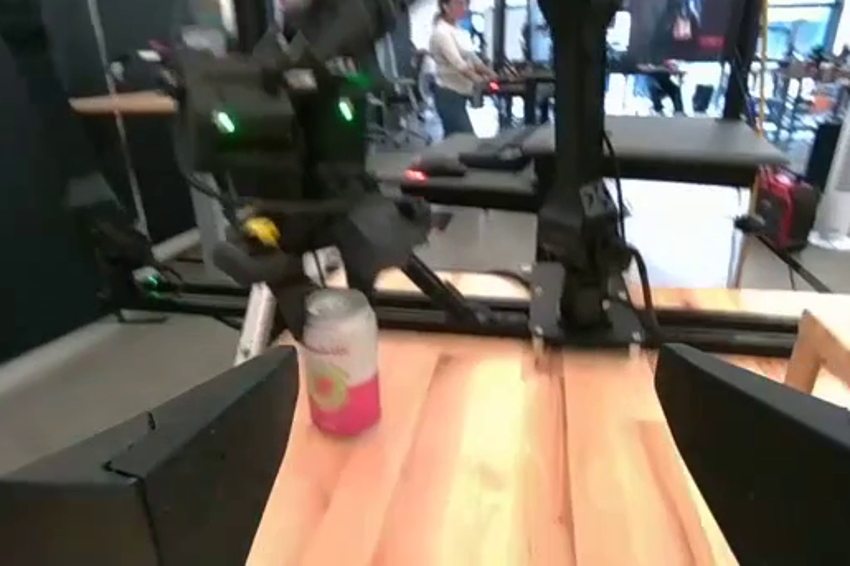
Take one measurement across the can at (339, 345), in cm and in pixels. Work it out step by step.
True size ≈ 13.3 cm
Edges: (337, 288), (343, 434)
Size in the image = √((343 - 337)² + (434 - 288)²) = 146 px
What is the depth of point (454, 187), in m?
1.089
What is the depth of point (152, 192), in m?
2.870
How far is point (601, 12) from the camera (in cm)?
48.5
